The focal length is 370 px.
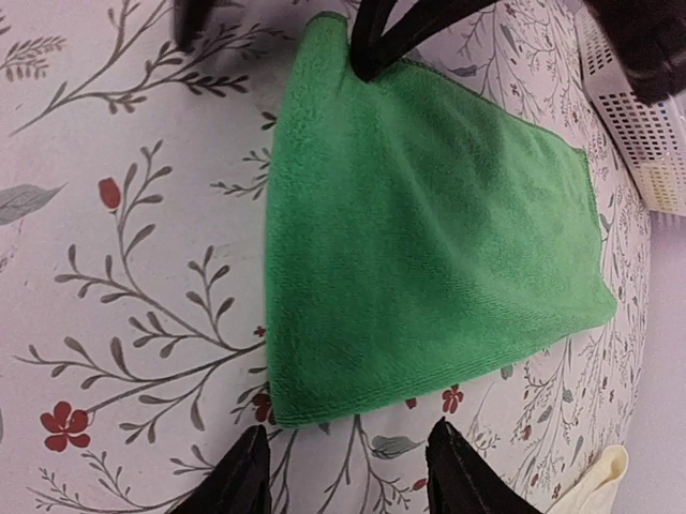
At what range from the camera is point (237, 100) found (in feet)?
0.414

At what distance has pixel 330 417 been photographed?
128 mm

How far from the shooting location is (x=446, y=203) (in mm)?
163

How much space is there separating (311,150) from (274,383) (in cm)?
8.5

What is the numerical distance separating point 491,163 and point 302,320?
132mm

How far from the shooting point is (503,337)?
6.99 inches

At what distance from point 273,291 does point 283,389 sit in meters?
0.035

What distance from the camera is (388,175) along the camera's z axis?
0.480ft

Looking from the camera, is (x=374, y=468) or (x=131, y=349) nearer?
(x=131, y=349)

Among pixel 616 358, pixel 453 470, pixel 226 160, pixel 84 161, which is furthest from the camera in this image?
pixel 616 358

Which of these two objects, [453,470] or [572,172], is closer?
[453,470]

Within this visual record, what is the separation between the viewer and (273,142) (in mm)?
128

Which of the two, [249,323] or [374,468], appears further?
[374,468]

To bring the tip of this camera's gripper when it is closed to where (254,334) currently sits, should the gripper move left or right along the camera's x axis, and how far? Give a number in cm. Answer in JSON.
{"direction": "left", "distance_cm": 3.3}

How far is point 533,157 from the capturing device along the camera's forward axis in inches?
8.48

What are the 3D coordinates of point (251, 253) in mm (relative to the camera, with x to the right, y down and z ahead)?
(-33, 0, 125)

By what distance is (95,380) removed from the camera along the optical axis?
0.302 feet

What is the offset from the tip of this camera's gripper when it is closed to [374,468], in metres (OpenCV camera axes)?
(0.012, 0.042, 0.049)

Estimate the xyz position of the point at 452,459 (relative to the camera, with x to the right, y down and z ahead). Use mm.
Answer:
(24, 46, 71)

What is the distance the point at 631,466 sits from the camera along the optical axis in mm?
344

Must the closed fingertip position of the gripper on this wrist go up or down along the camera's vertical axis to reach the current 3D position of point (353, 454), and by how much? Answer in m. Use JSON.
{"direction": "down", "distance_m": 0.032}

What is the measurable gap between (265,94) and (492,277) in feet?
0.450

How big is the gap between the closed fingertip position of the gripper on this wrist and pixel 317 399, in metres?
0.036

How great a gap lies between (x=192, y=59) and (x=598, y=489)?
490mm

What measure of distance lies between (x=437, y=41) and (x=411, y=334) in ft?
0.571

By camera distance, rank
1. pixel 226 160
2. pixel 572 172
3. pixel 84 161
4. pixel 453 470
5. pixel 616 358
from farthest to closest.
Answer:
pixel 616 358 → pixel 572 172 → pixel 226 160 → pixel 84 161 → pixel 453 470

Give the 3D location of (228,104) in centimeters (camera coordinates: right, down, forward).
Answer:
(-4.3, -5.6, 12.4)
